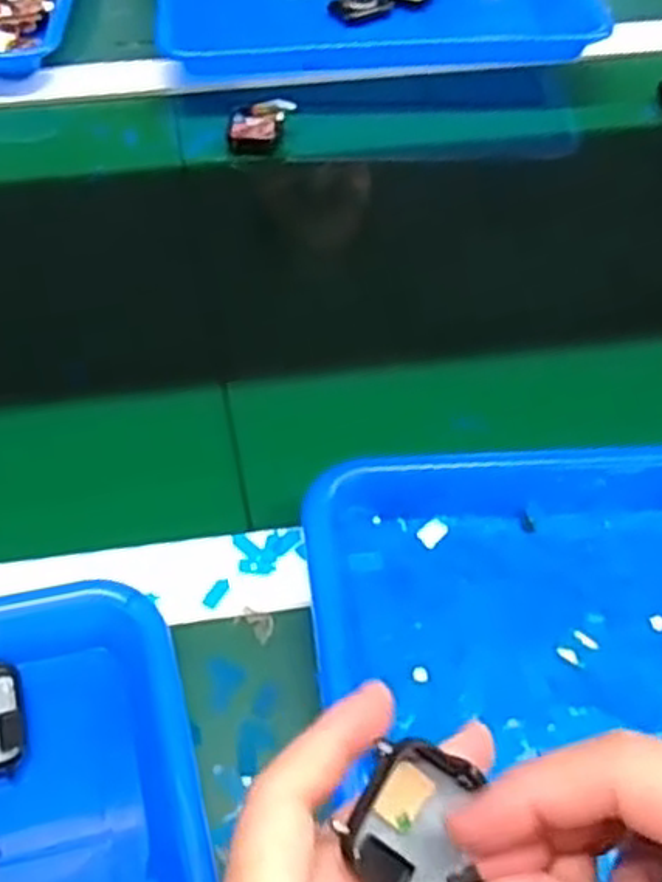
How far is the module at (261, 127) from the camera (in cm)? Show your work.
Edge pixels: (229, 151), (296, 105)
True size ≈ 5.7 cm
Size in the image = √((296 − 229)² + (151 − 105)²) = 81 px
Focal length ≈ 950 px
Distance = focal length × true size / size in the image = 950 × 5.7 / 81 = 66.9 cm
